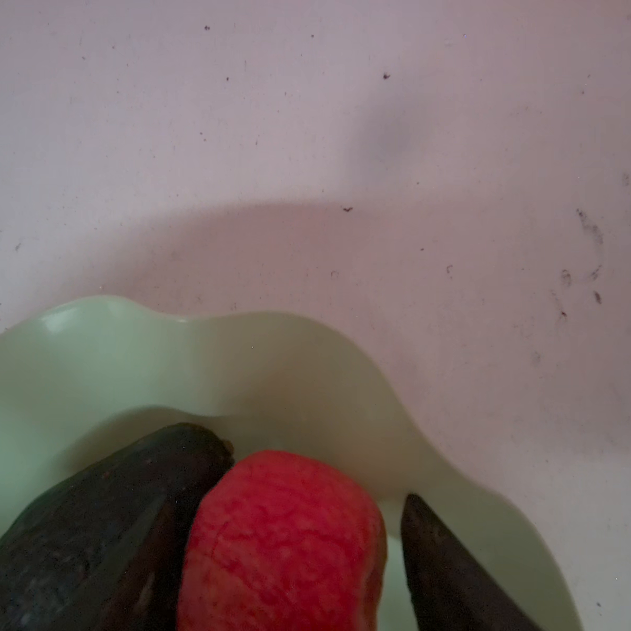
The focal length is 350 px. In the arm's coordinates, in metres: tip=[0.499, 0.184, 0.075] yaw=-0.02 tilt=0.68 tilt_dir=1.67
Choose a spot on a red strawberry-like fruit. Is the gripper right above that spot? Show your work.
Red strawberry-like fruit: pixel (285, 550)
Spot straight below the gripper: (279, 514)
Gap right in the picture ≈ 0.003 m
Gap up in the picture ≈ -0.002 m
Picture right, in the arm's axes = (cos(yaw), sin(yaw)) = (cos(-0.02), sin(-0.02)) = (1.000, -0.020)
Picture up, in the arm's axes = (-sin(yaw), cos(yaw)) = (0.020, 1.000)
Move = gap right * picture right + gap up * picture up = 0.003 * (1.000, -0.020) + (-0.002) * (0.020, 1.000) = (0.003, -0.002) m
Target = tip + move = (0.499, 0.184) + (0.003, -0.002) = (0.502, 0.182) m
Distance to move = sqrt(0.003^2 + (-0.002)^2) = 0.004 m
Lined up (within 0.02 m)? 0.004 < 0.02, so yes
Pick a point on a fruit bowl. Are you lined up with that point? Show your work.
Fruit bowl: pixel (103, 371)
Spot straight below the gripper: (279, 514)
Gap right in the picture ≈ -0.059 m
Gap up in the picture ≈ 0.037 m
Picture right, in the arm's axes = (cos(yaw), sin(yaw)) = (cos(-0.02), sin(-0.02)) = (1.000, -0.020)
Picture up, in the arm's axes = (-sin(yaw), cos(yaw)) = (0.020, 1.000)
Move = gap right * picture right + gap up * picture up = -0.059 * (1.000, -0.020) + 0.037 * (0.020, 1.000) = (-0.058, 0.038) m
Target = tip + move = (0.499, 0.184) + (-0.058, 0.038) = (0.441, 0.222) m
Distance to move = sqrt((-0.058)^2 + 0.038^2) = 0.069 m
Lined up (within 0.02 m)? 0.069 >= 0.02, so no
